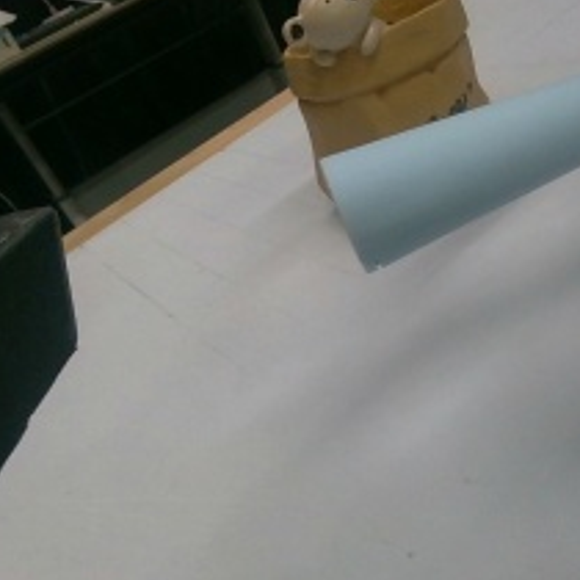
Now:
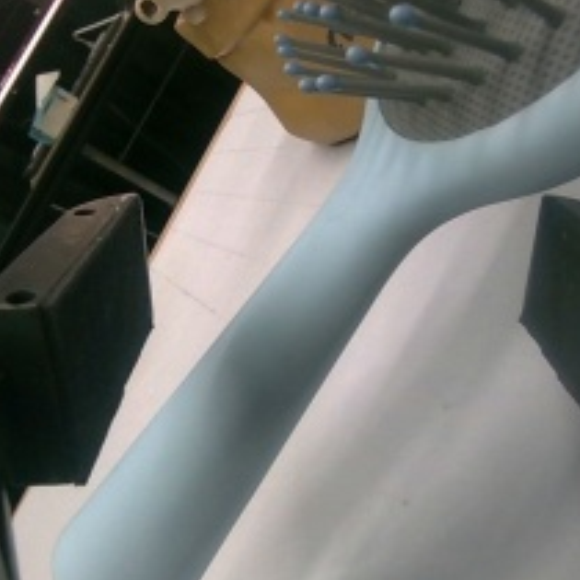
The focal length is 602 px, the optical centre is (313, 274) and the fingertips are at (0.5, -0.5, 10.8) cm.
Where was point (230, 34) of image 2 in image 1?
[340, 89]
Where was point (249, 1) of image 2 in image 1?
[375, 74]
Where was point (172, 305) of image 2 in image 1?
[109, 291]
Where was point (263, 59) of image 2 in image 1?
[353, 123]
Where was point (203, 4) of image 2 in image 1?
[337, 54]
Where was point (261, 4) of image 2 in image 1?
[381, 81]
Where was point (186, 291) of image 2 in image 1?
[132, 284]
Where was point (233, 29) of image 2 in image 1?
[346, 87]
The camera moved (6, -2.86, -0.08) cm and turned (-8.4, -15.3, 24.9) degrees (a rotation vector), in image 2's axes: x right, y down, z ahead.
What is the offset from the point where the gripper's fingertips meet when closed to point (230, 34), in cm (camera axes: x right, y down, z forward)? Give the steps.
Same point in image 1: (340, 89)
Lens distortion: small
With the camera's turn undone = (340, 89) rotated by (8.4, 15.3, -24.9) degrees = (398, -48)
Parallax in x = 398 - 230 = 168 px
Pixels from centre = 398 - 313 = 85 px
Depth = (focal length × move right - pixels from centre × move ahead) / parallax = (602 × 6 - 85 × (-0.08)) / 168 = (3612 - (-6.8)) / 168 = 3618.8 / 168 = 21.5 cm
Right of the camera = (x - centre x) × depth / focal length = (230 - 313) × 21.5 / 602 = -3.0 cm
Down from the camera = (y - centre y) × depth / focal length = (34 - 274) × 21.5 / 602 = -8.6 cm
Offset = (right, down, depth) - fingertips = (-3.0, -8.6, 21.5) - (0.5, -0.5, 10.8) = (-3.5, -8.1, 10.7) cm
Between the fingers? no
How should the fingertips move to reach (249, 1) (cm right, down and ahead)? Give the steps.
Same point in image 1: (375, 74)
Lens distortion: small
With the camera's turn undone = (375, 74) rotated by (8.4, 15.3, -24.9) degrees = (427, -85)
Parallax in x = 427 - 249 = 178 px
Pixels from centre = 427 - 313 = 114 px
Depth = (focal length × move right - pixels from centre × move ahead) / parallax = (602 × 6 - 114 × (-0.08)) / 178 = (3612 - (-9.12)) / 178 = 3621.12 / 178 = 20.3 cm
Right of the camera = (x - centre x) × depth / focal length = (249 - 313) × 20.3 / 602 = -2.2 cm
Down from the camera = (y - centre y) × depth / focal length = (1 - 274) × 20.3 / 602 = -9.2 cm
Offset = (right, down, depth) - fingertips = (-2.2, -9.2, 20.3) - (0.5, -0.5, 10.8) = (-2.7, -8.7, 9.5) cm
Between the fingers? no
